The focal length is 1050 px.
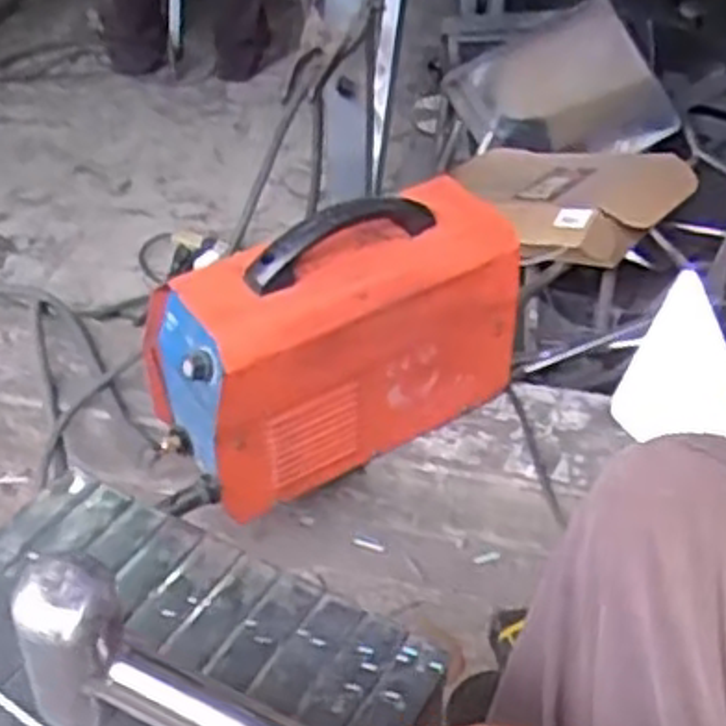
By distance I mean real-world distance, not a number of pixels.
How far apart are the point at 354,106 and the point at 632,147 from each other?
0.688m

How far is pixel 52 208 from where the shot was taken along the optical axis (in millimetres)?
2027

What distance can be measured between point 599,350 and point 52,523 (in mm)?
949

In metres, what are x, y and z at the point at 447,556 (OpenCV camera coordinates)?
(0.084, 0.193, 1.062)

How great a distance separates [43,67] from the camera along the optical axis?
2475mm

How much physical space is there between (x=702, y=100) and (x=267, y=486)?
3.703 feet

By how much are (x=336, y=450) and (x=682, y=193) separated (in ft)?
2.766

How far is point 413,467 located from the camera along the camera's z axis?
3.357 feet

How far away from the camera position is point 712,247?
5.752ft

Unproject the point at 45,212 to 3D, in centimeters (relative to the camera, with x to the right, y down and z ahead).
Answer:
(-61.2, -29.1, 200.8)

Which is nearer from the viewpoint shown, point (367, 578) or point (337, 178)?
point (367, 578)

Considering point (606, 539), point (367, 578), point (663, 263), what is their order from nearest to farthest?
1. point (606, 539)
2. point (367, 578)
3. point (663, 263)

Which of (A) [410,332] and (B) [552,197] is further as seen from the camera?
(B) [552,197]

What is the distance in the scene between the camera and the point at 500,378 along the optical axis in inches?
41.89

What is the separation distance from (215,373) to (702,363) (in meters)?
0.469

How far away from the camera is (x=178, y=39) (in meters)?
2.494

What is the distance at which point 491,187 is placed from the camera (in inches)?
63.74

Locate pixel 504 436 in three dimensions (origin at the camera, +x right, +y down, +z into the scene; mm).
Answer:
(140, 72, 1048)

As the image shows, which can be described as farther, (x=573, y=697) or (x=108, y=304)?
(x=108, y=304)

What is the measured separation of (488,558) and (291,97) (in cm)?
51.1

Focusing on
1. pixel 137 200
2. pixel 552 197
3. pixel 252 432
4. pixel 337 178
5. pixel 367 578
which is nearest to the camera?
pixel 252 432

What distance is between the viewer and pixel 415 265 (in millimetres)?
928

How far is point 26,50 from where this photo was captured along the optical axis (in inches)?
100.92
